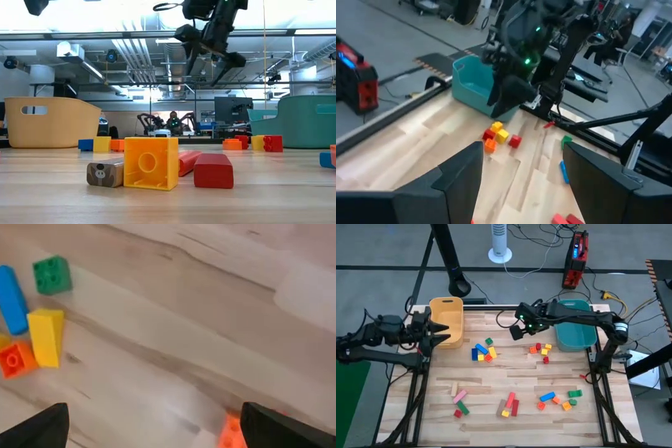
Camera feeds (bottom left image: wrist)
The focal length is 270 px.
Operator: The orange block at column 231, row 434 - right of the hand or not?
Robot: yes
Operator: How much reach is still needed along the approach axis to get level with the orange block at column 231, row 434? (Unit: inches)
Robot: 4.4 in
